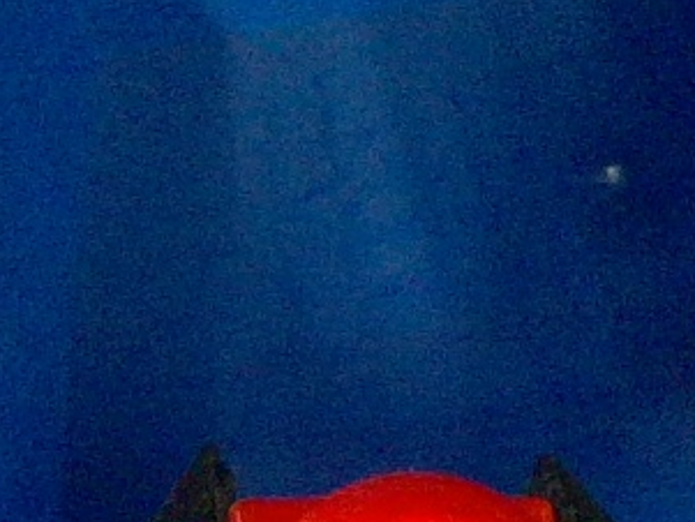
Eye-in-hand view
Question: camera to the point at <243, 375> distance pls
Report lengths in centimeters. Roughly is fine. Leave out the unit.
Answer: 37

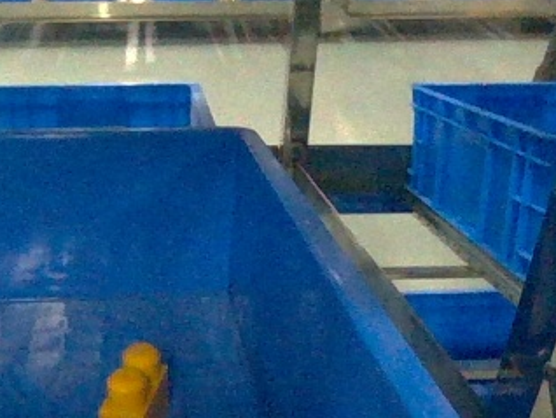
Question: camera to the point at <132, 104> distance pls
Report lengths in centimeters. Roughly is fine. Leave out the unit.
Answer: 105

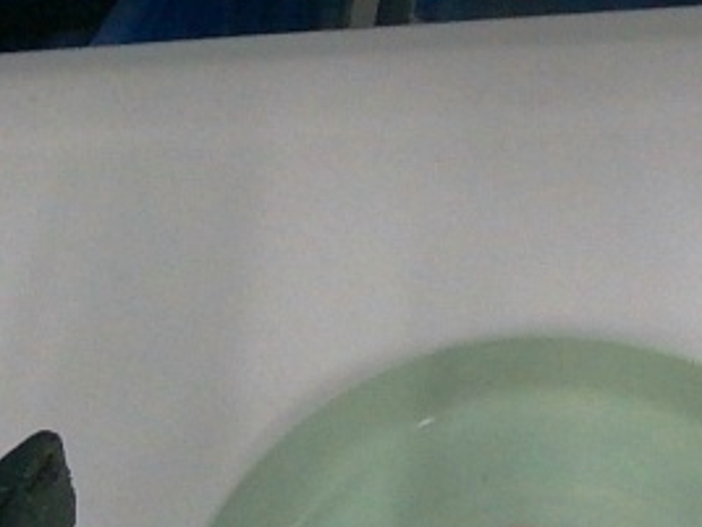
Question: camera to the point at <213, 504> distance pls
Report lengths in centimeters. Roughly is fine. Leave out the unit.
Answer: 29

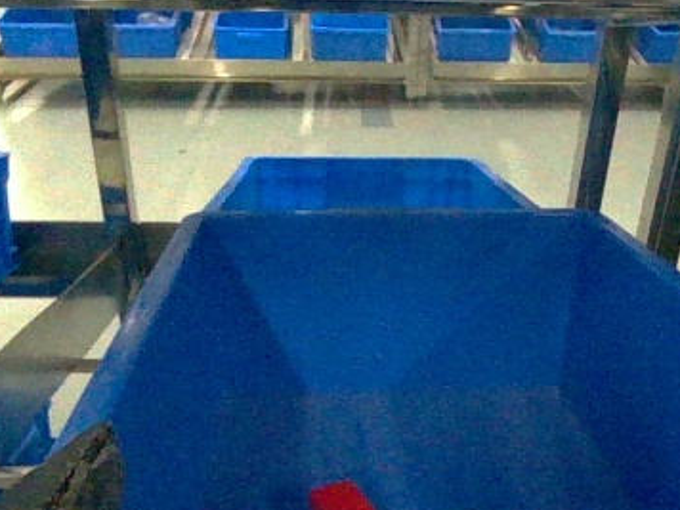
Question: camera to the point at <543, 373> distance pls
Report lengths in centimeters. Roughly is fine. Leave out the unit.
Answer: 70

